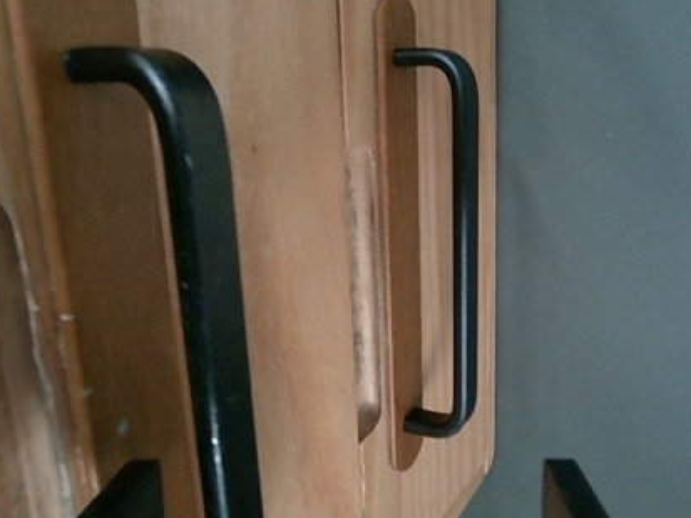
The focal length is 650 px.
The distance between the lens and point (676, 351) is 35.6 cm.
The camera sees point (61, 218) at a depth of 13.7 cm.
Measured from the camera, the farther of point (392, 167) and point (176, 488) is point (392, 167).
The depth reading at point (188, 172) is 12.5 cm.
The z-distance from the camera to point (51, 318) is 14.0 cm.
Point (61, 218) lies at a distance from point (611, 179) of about 30.2 cm.
